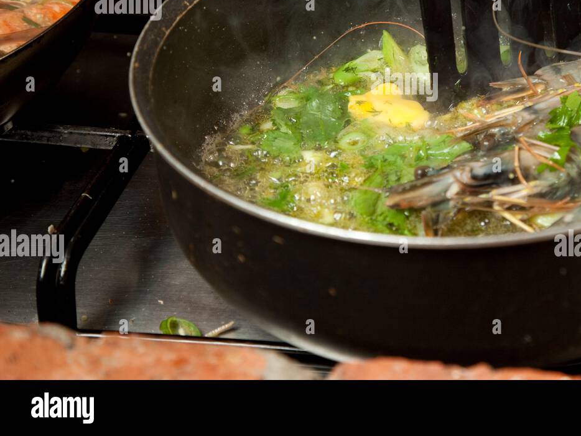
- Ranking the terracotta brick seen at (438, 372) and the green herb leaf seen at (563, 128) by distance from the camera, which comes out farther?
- the green herb leaf
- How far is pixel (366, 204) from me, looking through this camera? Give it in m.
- approximately 0.463 m
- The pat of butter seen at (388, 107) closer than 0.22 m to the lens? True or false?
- false
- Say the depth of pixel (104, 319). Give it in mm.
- approximately 471 mm
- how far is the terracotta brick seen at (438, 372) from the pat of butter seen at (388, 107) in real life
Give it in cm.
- approximately 16.4 cm
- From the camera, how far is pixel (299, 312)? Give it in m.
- approximately 0.403 m
